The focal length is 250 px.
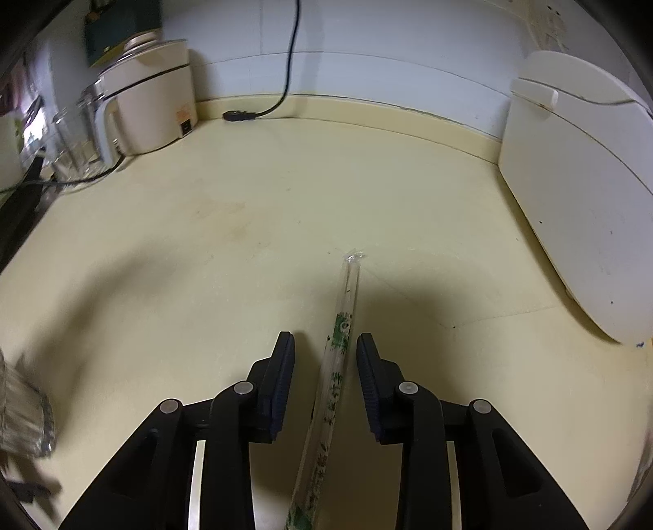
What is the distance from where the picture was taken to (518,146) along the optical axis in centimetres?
19.0

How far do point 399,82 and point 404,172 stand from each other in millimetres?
184

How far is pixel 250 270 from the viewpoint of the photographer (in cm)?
16.1

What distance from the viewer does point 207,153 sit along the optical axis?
0.946 feet

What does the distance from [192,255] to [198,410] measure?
131mm

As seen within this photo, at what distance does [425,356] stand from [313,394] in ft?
0.21

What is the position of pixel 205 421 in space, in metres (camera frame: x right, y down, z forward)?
(-0.038, 0.046, 0.065)

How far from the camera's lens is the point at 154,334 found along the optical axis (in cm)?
12.7

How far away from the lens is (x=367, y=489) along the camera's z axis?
8.2cm

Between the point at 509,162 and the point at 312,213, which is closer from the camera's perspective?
the point at 312,213

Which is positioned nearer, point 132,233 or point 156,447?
point 156,447

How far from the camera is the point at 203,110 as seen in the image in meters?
0.37

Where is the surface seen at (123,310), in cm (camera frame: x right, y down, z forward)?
(-14.0, 2.3, 13.5)

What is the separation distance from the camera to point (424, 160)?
0.28m

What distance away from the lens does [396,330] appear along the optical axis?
0.445 feet

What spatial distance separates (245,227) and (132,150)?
0.34 meters

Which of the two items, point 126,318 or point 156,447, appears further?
point 126,318

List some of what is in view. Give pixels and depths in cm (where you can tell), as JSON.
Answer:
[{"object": "cream countertop", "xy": [204, 245], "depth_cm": 17.6}, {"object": "cream kettle", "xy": [151, 106], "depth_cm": 25.0}, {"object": "clear wrapper", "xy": [339, 355]}, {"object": "white rice cooker", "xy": [580, 184]}]
